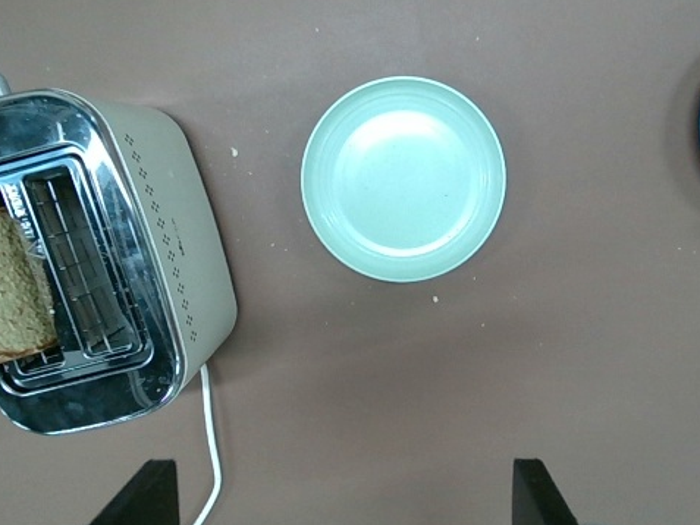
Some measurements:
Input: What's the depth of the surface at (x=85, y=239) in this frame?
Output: That's 427 mm.
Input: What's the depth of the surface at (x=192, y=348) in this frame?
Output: That's 458 mm.
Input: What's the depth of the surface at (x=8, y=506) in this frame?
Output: That's 662 mm.
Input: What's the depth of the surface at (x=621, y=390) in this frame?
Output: That's 598 mm.
